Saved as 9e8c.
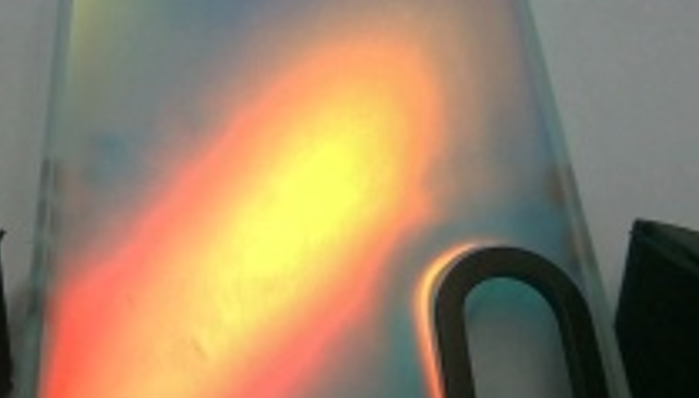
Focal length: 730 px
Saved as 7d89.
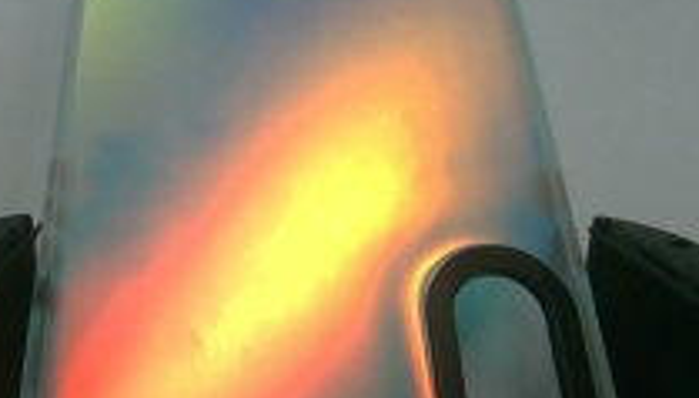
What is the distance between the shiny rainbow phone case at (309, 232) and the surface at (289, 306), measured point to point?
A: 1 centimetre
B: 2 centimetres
A

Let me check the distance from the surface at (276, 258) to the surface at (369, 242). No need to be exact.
1 centimetre

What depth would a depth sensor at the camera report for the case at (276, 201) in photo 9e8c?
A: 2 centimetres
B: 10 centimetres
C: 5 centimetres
B

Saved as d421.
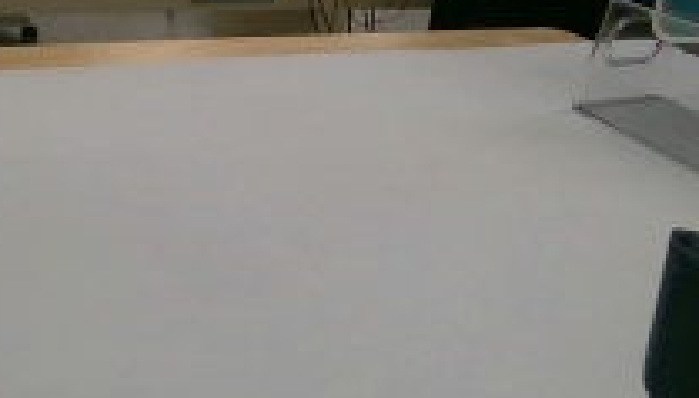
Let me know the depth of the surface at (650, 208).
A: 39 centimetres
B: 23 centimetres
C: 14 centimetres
A

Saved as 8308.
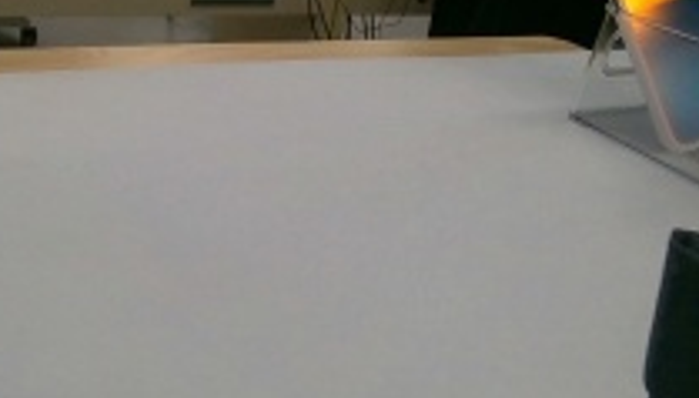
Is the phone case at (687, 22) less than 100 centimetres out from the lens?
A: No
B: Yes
B

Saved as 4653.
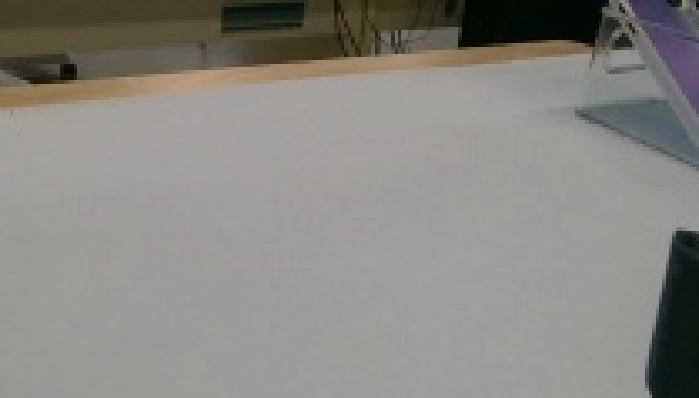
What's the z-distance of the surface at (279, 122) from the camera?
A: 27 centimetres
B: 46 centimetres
B

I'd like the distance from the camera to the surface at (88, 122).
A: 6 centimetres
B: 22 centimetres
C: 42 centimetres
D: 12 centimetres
C

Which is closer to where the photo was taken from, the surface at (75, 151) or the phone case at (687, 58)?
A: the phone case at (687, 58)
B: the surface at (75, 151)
B

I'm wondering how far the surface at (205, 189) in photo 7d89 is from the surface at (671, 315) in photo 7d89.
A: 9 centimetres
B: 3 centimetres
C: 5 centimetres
C

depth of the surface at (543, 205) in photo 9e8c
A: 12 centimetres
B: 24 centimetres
A

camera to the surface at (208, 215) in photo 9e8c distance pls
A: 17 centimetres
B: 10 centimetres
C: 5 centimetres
B

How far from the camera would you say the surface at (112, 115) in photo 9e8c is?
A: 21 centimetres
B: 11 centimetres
B

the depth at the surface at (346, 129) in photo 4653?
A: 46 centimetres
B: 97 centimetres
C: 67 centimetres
A

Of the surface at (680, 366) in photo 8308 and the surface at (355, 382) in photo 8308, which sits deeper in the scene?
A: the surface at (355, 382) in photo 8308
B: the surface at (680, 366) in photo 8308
A

